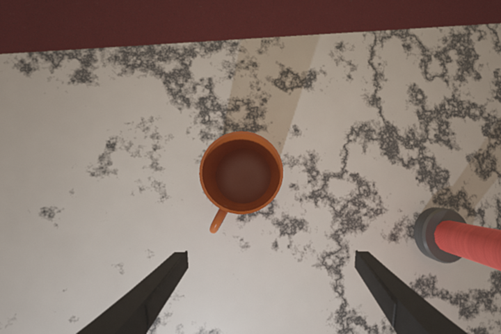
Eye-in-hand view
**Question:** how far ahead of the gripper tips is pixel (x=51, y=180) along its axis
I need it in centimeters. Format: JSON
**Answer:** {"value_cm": 17.4}

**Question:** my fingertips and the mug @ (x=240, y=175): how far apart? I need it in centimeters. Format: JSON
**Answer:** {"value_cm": 20.9}

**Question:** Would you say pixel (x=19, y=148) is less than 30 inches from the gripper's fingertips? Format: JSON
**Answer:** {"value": true}

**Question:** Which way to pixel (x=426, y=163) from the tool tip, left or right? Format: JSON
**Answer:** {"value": "right"}

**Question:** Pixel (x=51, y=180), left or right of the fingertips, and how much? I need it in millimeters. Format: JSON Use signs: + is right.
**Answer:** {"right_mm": -309}

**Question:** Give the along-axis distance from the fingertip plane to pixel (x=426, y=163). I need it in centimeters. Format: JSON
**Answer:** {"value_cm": 25.1}

